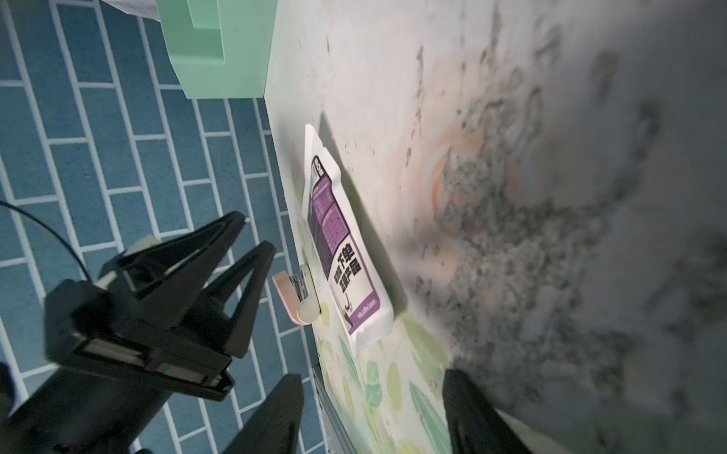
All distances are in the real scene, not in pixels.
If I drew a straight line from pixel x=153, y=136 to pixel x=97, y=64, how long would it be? It's about 0.092 m.
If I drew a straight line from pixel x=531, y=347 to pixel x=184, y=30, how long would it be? It's about 0.345 m.
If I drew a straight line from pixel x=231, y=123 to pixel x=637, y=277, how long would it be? It's about 0.463 m.
